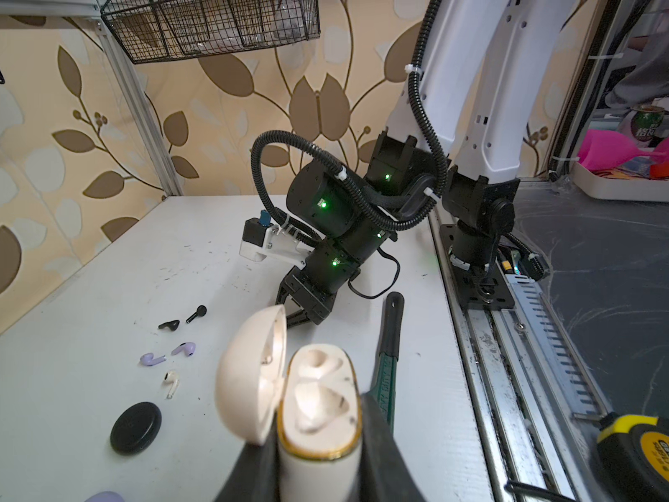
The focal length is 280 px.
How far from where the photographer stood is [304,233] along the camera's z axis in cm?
36.6

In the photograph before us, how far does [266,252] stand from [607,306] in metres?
0.46

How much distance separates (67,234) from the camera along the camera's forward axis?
0.55m

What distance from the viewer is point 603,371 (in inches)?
12.74

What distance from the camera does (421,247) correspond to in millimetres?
522

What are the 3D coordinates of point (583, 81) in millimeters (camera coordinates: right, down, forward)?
(485, -310, 573)

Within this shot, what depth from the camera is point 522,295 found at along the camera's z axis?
1.358 feet

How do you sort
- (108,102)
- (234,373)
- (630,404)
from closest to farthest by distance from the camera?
1. (234,373)
2. (630,404)
3. (108,102)

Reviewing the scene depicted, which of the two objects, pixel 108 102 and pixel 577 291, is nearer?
pixel 577 291

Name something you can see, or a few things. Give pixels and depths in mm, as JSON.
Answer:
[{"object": "white case", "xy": [320, 404], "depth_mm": 72}]

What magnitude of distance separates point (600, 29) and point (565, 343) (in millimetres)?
547

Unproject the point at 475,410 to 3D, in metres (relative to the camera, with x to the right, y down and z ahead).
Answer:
(0.149, 0.158, 0.305)

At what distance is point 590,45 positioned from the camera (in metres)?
0.55

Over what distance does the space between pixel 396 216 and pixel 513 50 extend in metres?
0.20

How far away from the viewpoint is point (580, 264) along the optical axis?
45.4 cm

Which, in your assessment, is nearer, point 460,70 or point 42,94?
point 460,70

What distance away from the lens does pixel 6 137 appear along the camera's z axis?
45.5 centimetres

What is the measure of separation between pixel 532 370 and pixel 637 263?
280 mm
